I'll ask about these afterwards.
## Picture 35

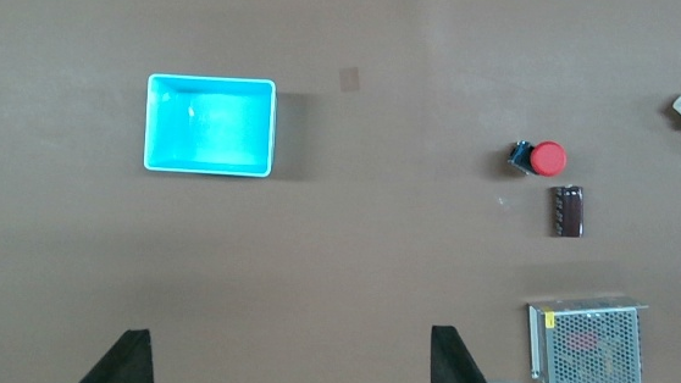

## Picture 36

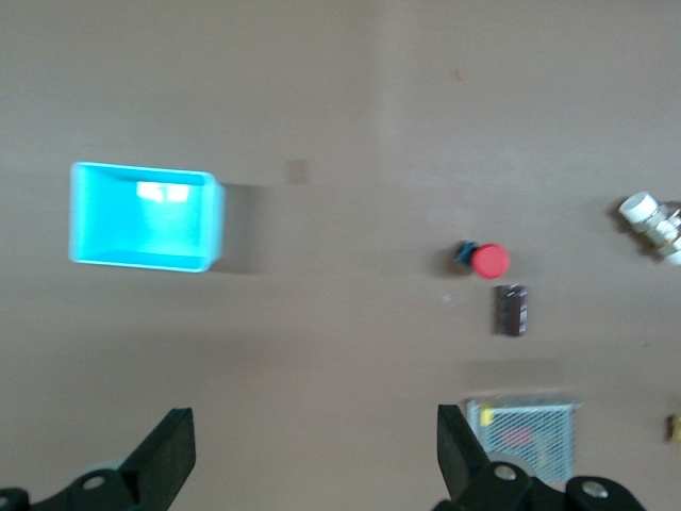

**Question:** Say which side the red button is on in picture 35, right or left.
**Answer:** right

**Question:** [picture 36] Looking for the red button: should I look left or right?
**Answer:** right

